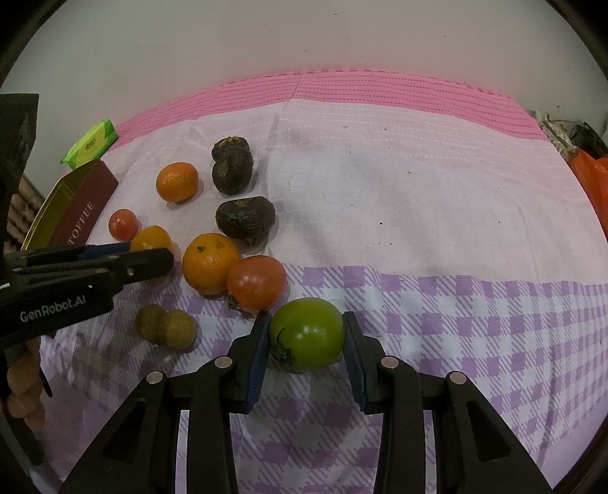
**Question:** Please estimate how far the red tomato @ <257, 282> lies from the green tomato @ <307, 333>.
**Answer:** Around 3.9cm.

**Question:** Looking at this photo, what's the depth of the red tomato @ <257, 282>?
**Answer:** Around 11.8cm.

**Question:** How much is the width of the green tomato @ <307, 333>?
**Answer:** Around 3.4cm.

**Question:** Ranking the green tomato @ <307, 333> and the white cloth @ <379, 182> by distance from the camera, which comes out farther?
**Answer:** The white cloth.

